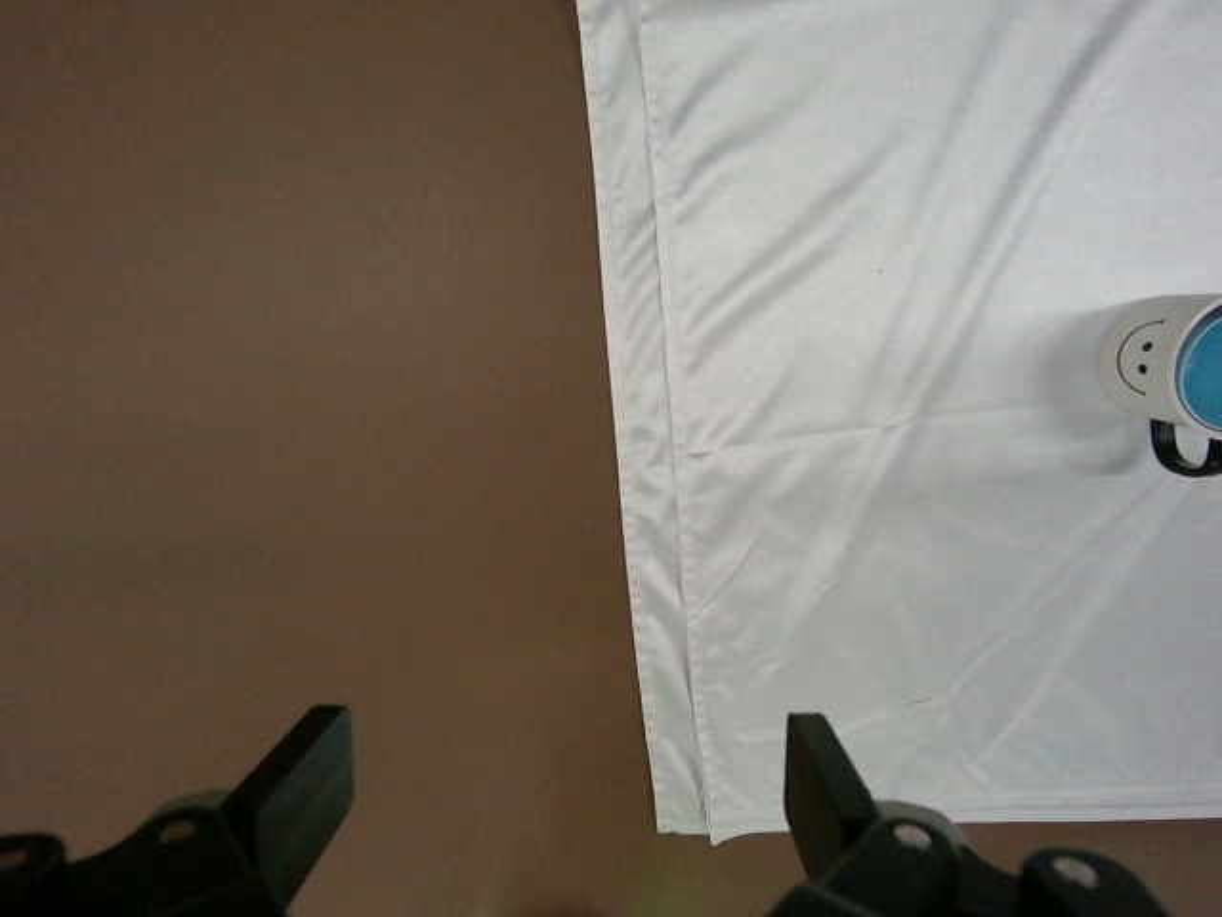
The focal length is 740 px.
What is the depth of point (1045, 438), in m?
0.56
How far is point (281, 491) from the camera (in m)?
0.59
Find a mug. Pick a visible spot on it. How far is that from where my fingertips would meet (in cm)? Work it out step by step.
Where the fingertips would meet: at (570, 746), depth ≈ 16.4 cm
Mug: at (1159, 352), depth ≈ 47.3 cm
Forward = object depth − fingertip depth = 47.3 − 16.4 = 30.9 cm
Right of the fingertips ≈ 36.0 cm
Down from the fingertips ≈ -13.6 cm
Total distance = √(forward² + right² + down²) = √(30.9² + 36.0² + (-13.6)²) = 49.4 cm
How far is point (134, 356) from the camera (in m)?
0.57
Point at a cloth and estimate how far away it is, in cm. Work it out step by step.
Pixel: (884, 214)
Opposite edges: (615, 421), (1138, 421)
Apparent size = 1138 − 615 = 523 px
Physical size ≈ 39.4 cm
Depth = focal length × physical size / apparent size = 740 × 39.4 / 523 = 55.7 cm
